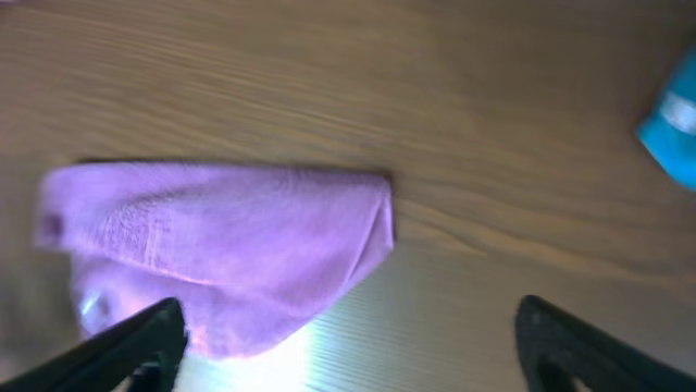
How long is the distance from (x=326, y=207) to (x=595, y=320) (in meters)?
0.242

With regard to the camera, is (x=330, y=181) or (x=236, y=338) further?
(x=236, y=338)

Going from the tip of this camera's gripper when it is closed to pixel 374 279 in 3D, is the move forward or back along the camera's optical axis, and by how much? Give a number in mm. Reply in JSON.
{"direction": "forward", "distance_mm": 216}

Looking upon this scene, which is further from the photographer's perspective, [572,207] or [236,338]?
[236,338]

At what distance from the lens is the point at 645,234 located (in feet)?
0.915

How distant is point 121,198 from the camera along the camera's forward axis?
1.107 ft

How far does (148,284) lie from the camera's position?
340 mm

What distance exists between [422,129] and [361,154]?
55mm

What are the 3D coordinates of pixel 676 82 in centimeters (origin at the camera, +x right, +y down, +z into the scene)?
(25.1, -8.5, 26.4)

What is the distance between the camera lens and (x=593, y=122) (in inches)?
10.99

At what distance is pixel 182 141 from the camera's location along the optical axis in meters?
0.326

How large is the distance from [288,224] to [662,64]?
1.068ft

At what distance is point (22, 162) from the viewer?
35.1 cm

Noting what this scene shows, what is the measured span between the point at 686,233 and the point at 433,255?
0.196 meters

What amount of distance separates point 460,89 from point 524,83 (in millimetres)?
51

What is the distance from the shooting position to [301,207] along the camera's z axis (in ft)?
1.032

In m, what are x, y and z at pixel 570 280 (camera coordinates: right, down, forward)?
(0.186, 0.071, 0.289)

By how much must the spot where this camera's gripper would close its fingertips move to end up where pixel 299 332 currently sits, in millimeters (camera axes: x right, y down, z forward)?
(-41, 92, 228)

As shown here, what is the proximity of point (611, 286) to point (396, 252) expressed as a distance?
6.93 inches

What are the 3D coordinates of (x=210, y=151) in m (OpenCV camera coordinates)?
(-0.123, -0.039, 0.323)

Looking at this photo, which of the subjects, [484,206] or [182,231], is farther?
[182,231]

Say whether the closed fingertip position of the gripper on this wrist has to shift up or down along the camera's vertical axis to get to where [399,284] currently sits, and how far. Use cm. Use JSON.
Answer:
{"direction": "down", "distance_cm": 4.4}

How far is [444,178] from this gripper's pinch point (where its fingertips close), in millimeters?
225

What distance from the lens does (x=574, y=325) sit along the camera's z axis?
73 millimetres

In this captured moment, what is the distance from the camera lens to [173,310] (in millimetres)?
89
